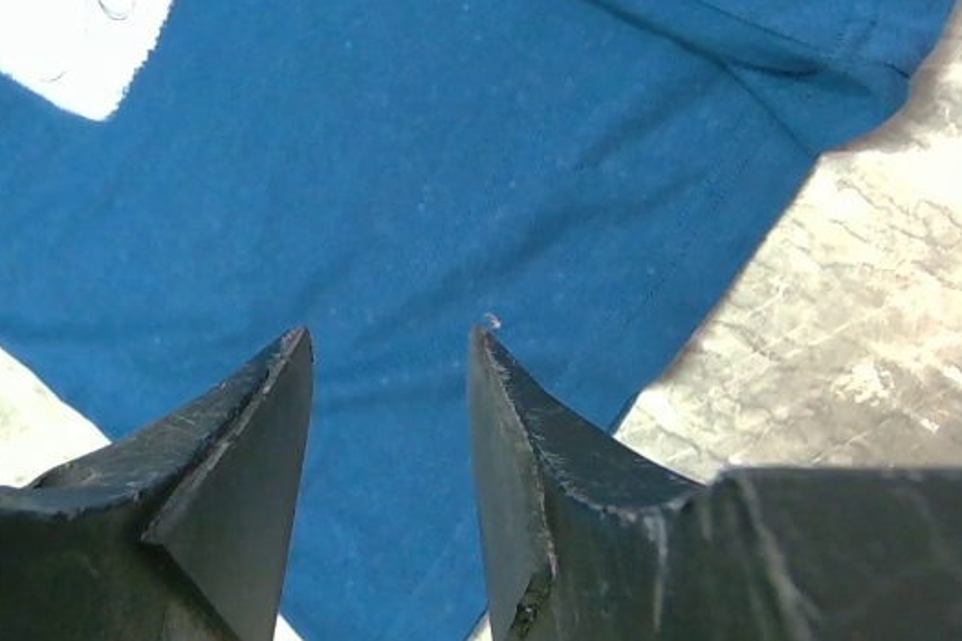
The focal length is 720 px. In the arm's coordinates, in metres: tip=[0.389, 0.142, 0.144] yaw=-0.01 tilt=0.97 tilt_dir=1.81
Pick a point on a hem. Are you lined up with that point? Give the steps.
Hem: at (700, 262)
Spot straight below the gripper: (516, 323)
Offset right in the image ≈ 0.065 m
Offset up in the image ≈ 0.022 m
Image right, in the arm's axes = (cos(yaw), sin(yaw)) = (cos(-0.01), sin(-0.01)) = (1.000, -0.010)
Image up, in the arm's axes = (-sin(yaw), cos(yaw)) = (0.010, 1.000)
Move = offset right × image right + offset up × image up = 0.065 × (1.000, -0.010) + 0.022 × (0.010, 1.000) = (0.065, 0.021) m
New position = tip + move = (0.389, 0.142) + (0.065, 0.021) = (0.454, 0.163) m
Distance to move = √(0.065² + 0.021²) = 0.068 m
Lined up (within 0.02 m)? 0.068 ≥ 0.02, so no
